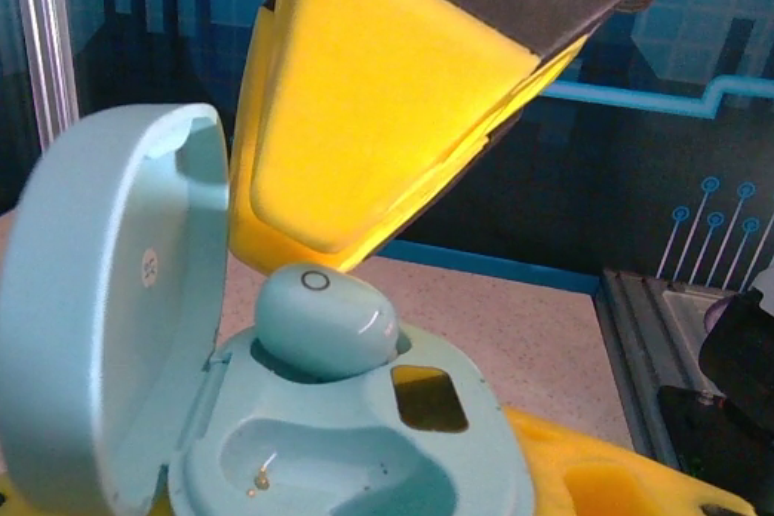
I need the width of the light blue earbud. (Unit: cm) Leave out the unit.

1.5

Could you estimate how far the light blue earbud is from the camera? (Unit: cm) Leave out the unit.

7.9

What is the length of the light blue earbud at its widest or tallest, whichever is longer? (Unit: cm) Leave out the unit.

2.1

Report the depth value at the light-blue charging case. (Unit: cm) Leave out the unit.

6.6

